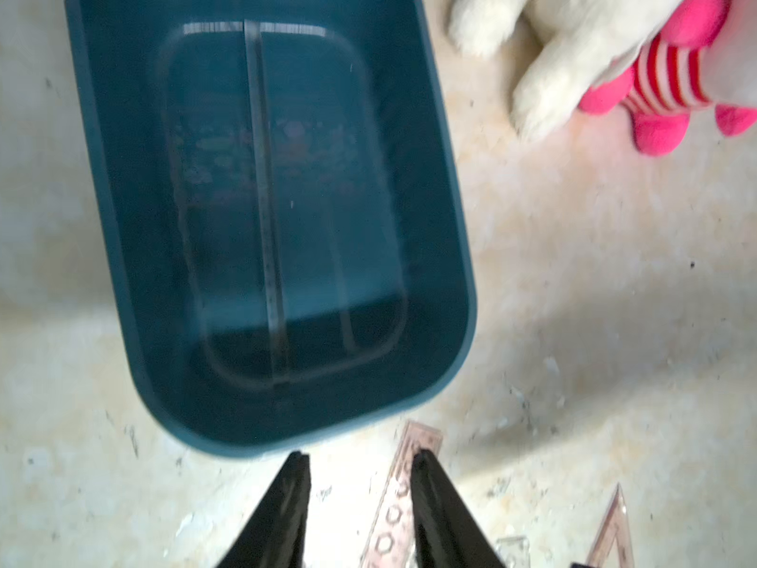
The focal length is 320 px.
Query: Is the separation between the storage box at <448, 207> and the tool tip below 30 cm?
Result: yes
